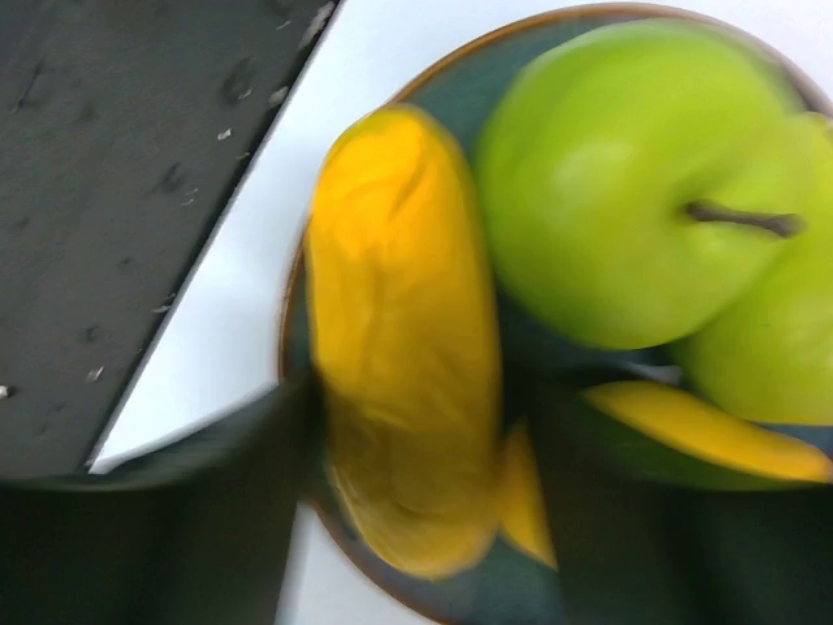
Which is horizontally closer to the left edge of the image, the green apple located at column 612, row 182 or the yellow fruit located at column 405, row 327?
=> the yellow fruit
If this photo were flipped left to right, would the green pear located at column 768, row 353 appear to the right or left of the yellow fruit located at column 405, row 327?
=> left
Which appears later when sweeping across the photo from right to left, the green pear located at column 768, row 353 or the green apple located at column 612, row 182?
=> the green apple
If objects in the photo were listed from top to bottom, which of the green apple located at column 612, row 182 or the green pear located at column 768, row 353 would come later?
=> the green pear
